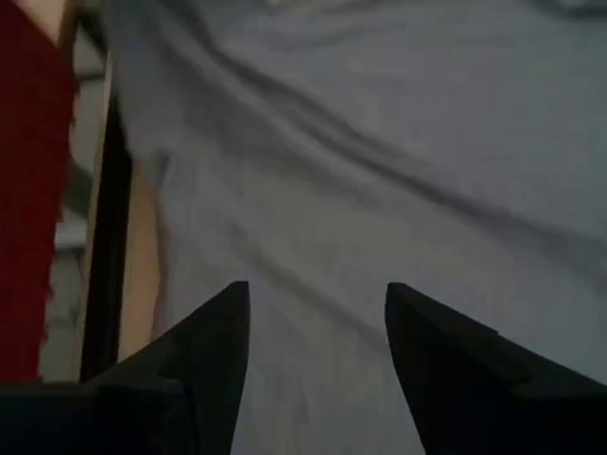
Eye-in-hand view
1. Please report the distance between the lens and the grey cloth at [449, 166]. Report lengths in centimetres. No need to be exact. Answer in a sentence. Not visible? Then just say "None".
It's about 34 cm away.
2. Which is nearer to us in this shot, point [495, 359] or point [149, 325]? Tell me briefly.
point [495, 359]
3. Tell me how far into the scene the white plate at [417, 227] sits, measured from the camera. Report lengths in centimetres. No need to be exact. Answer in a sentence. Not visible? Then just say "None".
None
